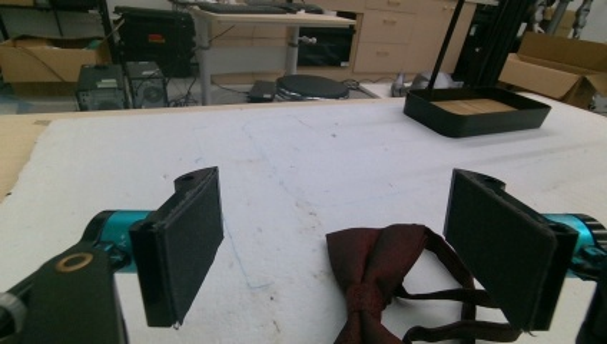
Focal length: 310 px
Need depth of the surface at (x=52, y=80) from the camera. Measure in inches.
Around 74.4 in.
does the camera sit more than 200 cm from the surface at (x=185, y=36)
yes
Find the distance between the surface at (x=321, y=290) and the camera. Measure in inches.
The depth is 6.8 in.
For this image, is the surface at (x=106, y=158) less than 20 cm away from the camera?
no
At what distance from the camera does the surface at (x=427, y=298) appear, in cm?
Roughly 16.4 cm.
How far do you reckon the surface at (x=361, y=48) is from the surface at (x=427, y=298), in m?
Best guess: 2.958 m.
